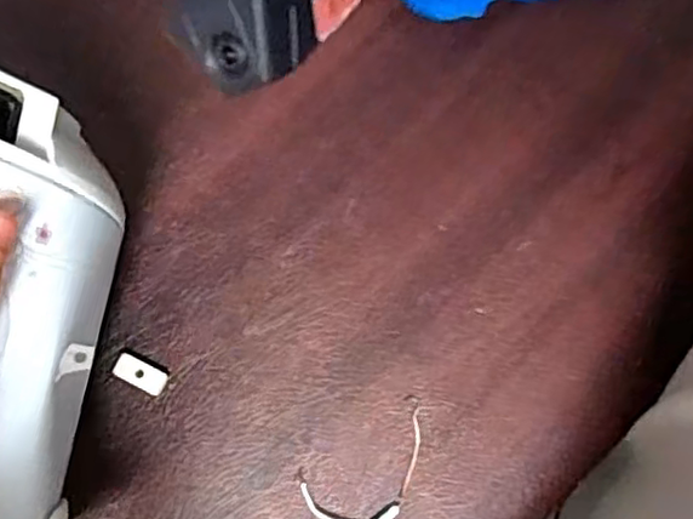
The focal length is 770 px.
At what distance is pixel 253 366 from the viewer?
0.385 m

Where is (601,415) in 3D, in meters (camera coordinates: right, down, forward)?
(0.126, 0.077, 0.381)

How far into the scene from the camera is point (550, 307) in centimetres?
39.1

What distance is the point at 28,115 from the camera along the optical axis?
251 millimetres

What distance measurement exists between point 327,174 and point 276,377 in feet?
0.358

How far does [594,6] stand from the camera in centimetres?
42.1

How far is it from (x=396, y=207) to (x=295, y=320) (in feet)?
0.259

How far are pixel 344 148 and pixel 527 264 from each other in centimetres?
11.3

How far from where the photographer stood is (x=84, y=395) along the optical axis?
379 millimetres

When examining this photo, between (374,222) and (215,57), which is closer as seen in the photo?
(215,57)

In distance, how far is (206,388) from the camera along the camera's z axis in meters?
0.383

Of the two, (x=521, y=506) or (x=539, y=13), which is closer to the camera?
(x=521, y=506)

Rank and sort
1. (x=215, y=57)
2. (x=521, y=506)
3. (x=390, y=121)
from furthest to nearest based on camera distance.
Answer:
1. (x=390, y=121)
2. (x=521, y=506)
3. (x=215, y=57)

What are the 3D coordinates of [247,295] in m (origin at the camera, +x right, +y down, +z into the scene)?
(-0.050, 0.018, 0.391)

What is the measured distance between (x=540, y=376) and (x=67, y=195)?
0.796 ft

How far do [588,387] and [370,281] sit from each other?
120mm

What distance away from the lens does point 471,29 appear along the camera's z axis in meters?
0.420

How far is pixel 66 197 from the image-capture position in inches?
10.14

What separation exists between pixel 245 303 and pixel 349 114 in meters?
0.115

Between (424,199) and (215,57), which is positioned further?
(424,199)

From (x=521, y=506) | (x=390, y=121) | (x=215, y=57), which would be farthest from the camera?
(x=390, y=121)

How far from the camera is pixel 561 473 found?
0.377 m

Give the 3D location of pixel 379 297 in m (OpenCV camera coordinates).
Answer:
(0.017, 0.019, 0.393)
